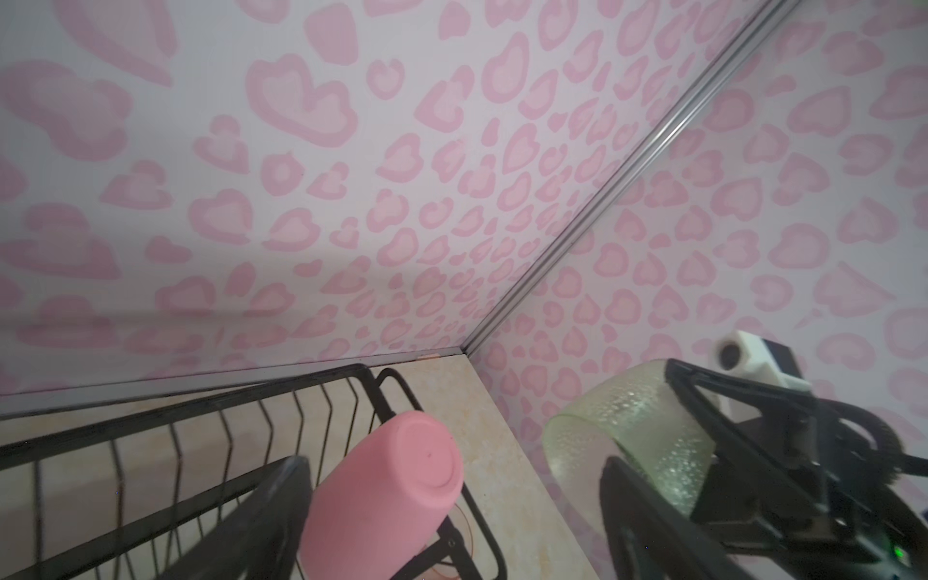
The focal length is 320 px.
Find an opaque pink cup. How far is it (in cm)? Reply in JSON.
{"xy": [384, 498], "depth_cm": 18.0}
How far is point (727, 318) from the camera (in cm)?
58.7
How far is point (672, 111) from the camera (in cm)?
62.7
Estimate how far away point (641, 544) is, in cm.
7.6
